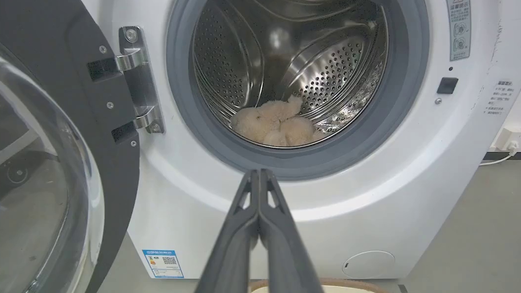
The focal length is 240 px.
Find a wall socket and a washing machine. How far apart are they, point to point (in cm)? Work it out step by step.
Wall socket: pixel (512, 132), depth ≈ 90.3 cm
Washing machine: pixel (368, 44), depth ≈ 63.6 cm
Gap in the image plane ≈ 74.0 cm
Depth gap = 90.3 - 63.6 = 26.7 cm
Total distance = √(gap in the image plane² + depth gap²) = √(74.0² + 26.7²) = 78.7 cm
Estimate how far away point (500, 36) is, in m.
0.264
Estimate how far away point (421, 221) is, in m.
0.444
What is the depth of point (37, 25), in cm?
18.7
